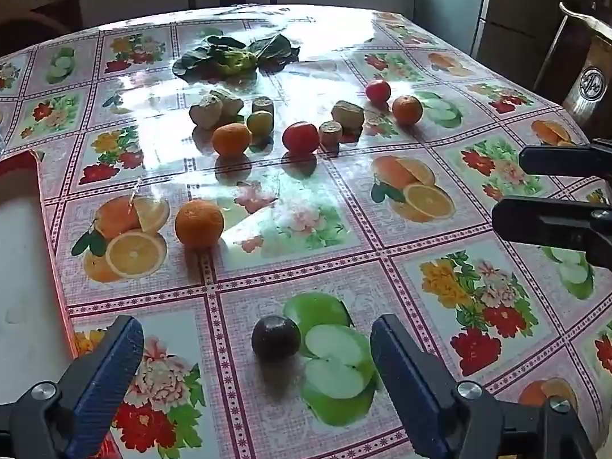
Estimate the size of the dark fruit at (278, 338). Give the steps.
Physical span ≈ 2.8 cm
Edge pixels: (250, 338), (301, 338)
Span in pixels = 301 - 250 = 51 px
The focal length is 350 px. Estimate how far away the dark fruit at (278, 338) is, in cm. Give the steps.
Distance = focal length * physical span / span in pixels = 350 * 2.8 / 51 = 19.2 cm
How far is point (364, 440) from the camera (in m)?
0.156
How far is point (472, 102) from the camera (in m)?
0.377
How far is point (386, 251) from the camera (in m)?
0.245
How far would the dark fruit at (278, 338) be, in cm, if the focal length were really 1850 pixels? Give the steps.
Distance = focal length * physical span / span in pixels = 1850 * 2.8 / 51 = 101.6 cm
